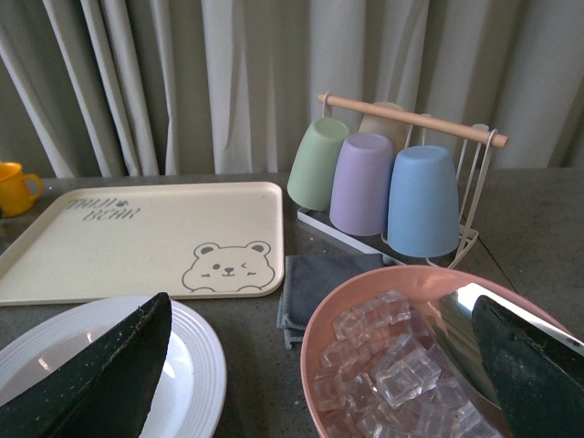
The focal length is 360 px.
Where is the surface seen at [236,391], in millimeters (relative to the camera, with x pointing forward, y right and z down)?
(326, -50, 152)

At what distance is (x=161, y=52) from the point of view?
562 millimetres

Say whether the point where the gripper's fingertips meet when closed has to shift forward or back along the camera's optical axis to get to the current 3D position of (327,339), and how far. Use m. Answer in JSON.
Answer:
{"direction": "forward", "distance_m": 0.192}

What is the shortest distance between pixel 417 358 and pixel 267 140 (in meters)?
0.483

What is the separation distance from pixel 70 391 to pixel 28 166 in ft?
2.658

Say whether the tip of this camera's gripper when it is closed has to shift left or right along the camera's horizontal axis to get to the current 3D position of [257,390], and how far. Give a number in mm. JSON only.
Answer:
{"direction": "left", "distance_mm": 39}

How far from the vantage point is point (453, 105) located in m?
0.616

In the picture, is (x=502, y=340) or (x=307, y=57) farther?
(x=307, y=57)

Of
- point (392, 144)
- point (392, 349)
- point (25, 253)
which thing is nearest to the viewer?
point (392, 349)

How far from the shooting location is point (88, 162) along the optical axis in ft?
2.312

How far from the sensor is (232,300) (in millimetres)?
421

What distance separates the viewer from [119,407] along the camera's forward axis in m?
0.075

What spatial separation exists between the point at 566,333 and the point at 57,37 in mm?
715

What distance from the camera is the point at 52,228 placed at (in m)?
0.552

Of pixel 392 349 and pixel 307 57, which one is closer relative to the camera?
pixel 392 349

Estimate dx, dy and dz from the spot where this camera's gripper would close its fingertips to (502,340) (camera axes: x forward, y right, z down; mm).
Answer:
(-13, 43, 6)

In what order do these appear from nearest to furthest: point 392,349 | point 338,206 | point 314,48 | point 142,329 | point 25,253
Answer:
point 142,329 < point 392,349 < point 338,206 < point 25,253 < point 314,48

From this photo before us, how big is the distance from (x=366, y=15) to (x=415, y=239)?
1.165 feet

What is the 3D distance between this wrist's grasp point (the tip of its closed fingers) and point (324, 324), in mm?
198

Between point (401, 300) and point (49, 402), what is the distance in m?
0.286

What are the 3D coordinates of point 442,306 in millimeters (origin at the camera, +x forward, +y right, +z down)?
(316, 131, 72)

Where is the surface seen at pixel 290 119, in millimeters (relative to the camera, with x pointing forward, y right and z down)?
(652, -3, -187)

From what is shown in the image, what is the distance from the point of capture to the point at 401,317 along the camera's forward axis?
0.307m

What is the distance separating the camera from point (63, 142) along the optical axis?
0.669 m

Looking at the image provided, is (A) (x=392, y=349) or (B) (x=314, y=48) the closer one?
(A) (x=392, y=349)

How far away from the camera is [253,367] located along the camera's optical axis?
0.346 meters

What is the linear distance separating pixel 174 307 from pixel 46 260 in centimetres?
24.4
